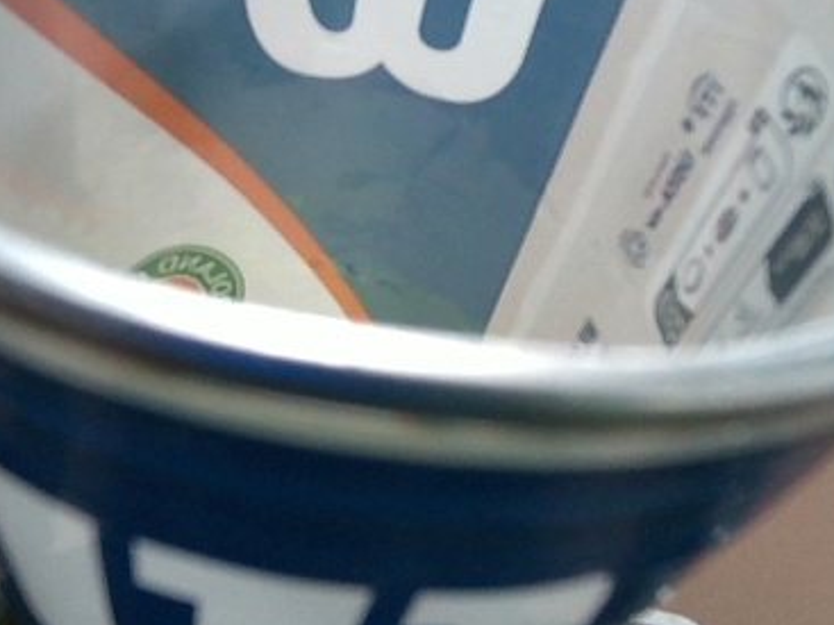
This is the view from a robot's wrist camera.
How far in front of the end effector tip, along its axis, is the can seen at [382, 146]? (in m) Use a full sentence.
The forward offset of the can seen at [382, 146] from the gripper's fingertips along the tool axis is 0.025m.
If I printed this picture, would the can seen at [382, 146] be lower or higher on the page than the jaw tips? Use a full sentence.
The can seen at [382, 146] is higher in the picture.
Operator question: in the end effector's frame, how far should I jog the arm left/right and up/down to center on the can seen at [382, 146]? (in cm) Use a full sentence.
The sideways and vertical offset from the gripper's axis to the can seen at [382, 146] is 1.5cm to the right and 8.0cm up.
